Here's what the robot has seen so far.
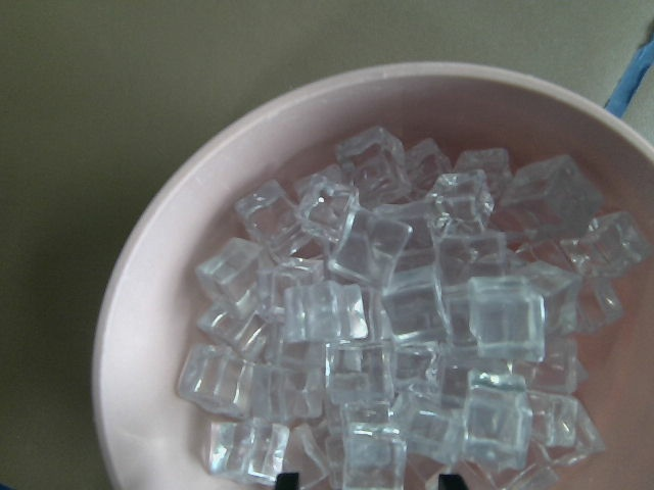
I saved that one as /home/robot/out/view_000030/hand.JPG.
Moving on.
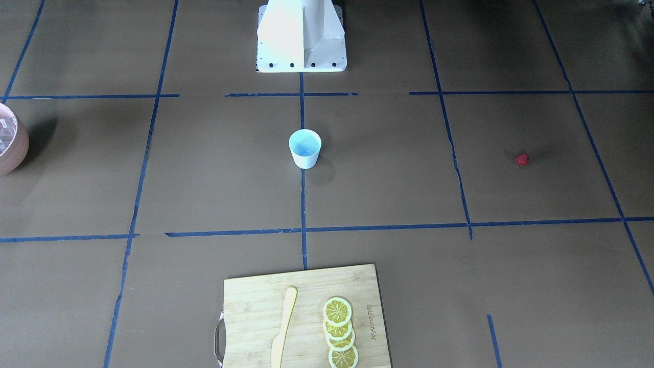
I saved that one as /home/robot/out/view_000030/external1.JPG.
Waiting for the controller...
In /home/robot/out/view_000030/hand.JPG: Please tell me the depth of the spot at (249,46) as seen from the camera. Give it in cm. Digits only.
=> 22.0
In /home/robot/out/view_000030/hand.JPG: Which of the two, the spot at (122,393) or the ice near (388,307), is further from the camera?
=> ice near (388,307)
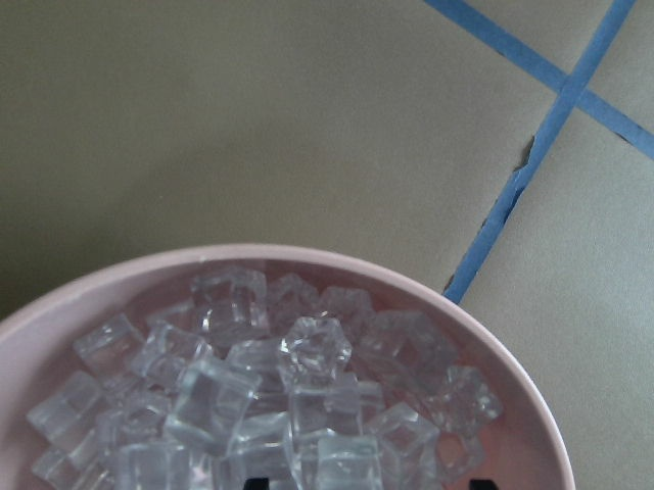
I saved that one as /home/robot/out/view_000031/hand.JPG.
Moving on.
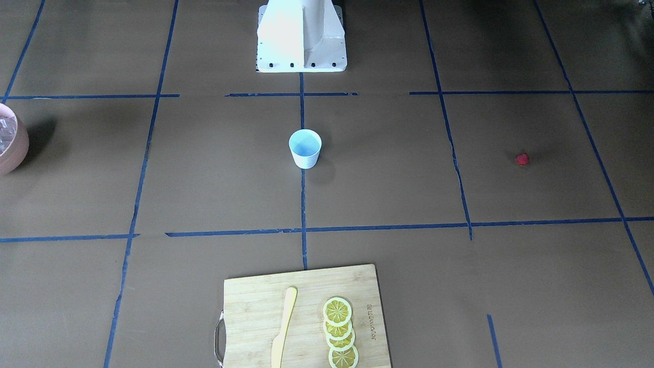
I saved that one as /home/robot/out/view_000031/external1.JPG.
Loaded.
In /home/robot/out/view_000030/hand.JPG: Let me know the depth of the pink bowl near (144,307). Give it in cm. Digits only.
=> 15.6
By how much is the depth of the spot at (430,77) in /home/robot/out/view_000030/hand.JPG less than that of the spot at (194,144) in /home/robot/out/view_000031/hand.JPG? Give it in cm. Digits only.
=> 8.0
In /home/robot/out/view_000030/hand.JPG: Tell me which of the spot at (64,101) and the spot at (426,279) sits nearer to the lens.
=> spot at (426,279)
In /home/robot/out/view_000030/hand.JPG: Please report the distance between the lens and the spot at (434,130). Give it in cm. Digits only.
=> 18.0
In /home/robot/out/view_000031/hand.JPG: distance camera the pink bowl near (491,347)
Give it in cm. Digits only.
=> 13.2
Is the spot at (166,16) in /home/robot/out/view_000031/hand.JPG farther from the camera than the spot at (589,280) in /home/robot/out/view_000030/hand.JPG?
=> Yep
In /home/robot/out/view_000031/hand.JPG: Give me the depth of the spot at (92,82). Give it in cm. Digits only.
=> 20.1
